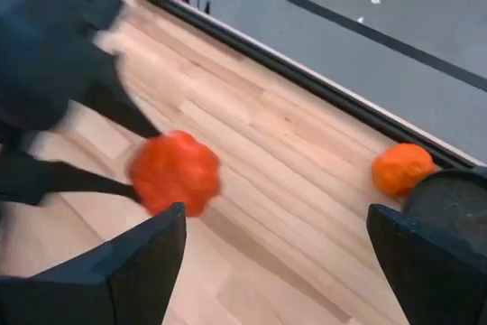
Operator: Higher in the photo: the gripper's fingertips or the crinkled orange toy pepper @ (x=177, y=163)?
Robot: The crinkled orange toy pepper @ (x=177, y=163)
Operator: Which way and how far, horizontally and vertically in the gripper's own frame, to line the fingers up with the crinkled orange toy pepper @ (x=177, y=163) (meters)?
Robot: Left by 0.070 m, down by 0.023 m
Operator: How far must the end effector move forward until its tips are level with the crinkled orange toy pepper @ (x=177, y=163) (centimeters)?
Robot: 11.5 cm
